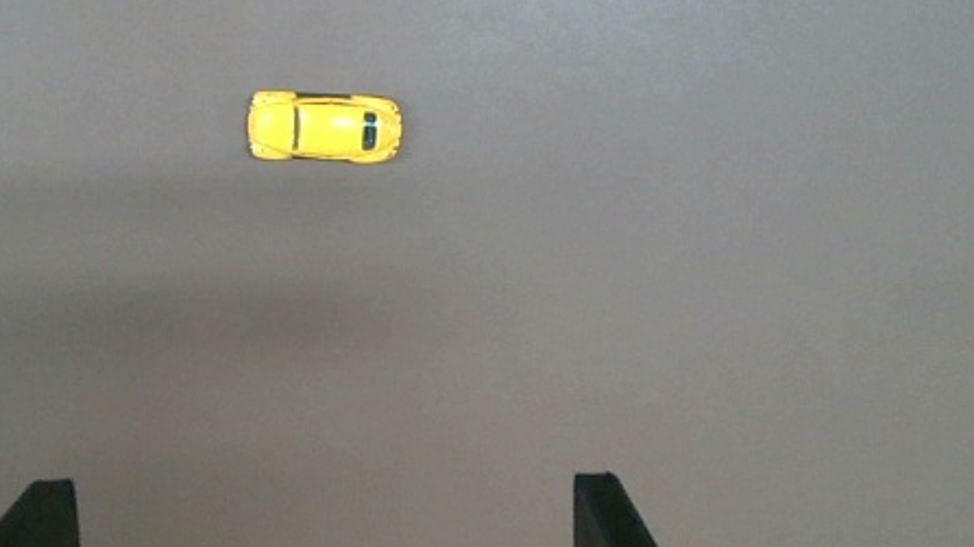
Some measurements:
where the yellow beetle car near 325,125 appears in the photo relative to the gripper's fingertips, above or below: Above
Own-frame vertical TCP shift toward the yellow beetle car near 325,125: Up
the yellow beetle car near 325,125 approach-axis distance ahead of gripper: 16 inches
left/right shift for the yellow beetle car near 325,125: 1 inch left
